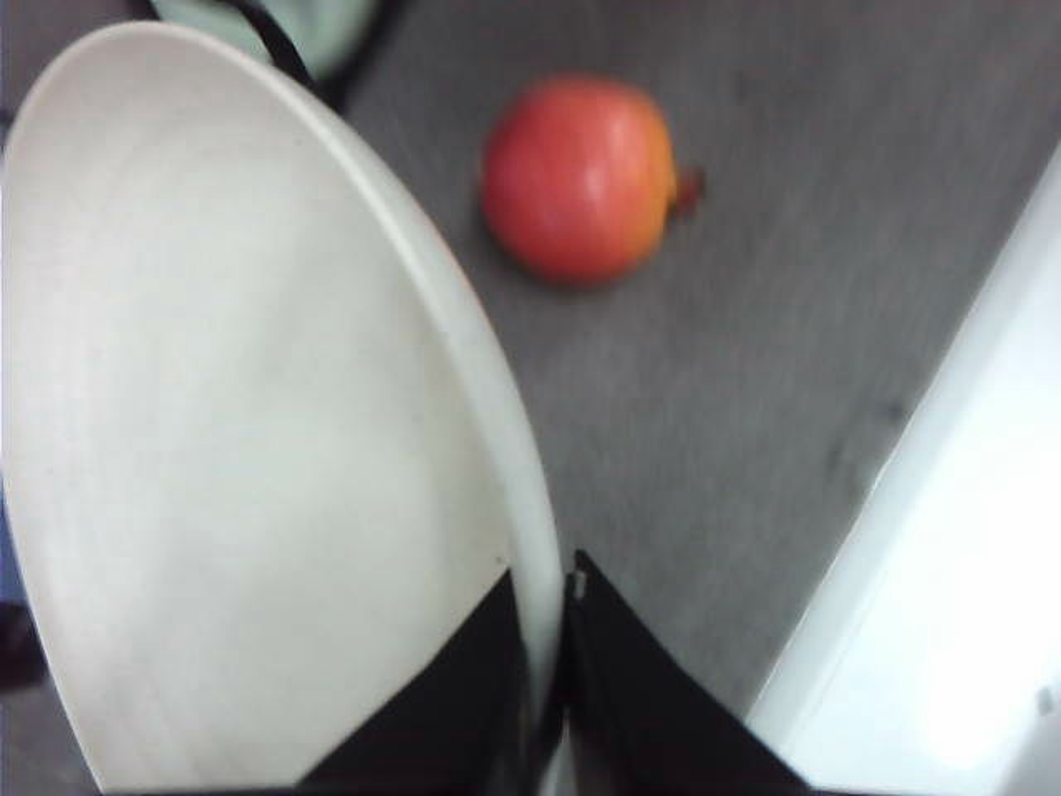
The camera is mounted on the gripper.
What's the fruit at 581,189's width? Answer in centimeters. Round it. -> About 8 cm
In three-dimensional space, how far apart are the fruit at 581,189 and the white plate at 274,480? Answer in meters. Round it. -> About 0.16 m
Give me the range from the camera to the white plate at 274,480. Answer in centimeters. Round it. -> About 17 cm
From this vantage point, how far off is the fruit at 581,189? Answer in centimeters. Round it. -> About 28 cm
